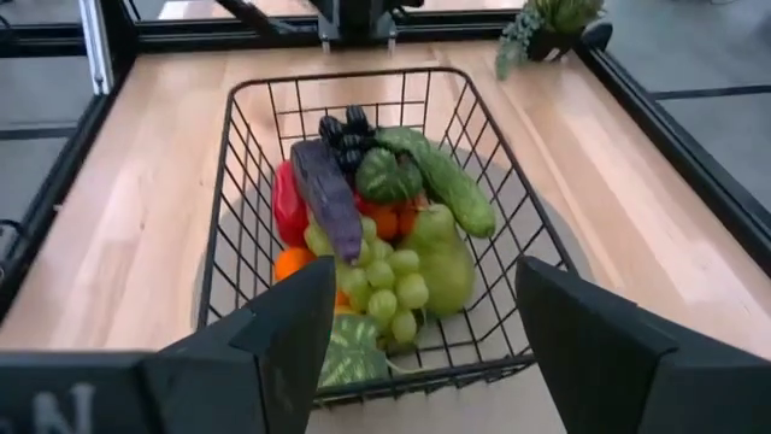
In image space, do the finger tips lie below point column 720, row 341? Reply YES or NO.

NO.

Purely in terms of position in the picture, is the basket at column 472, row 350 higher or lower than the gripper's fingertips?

Lower.

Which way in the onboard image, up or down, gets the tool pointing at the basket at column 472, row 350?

Down.

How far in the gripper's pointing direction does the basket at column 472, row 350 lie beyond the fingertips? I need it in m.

0.173 m.

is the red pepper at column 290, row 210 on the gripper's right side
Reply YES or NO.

NO.

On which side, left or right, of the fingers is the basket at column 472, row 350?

Right.

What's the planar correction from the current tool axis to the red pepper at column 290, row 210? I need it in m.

Left by 0.091 m, then down by 0.059 m.

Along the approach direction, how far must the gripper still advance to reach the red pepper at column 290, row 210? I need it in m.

0.221 m.

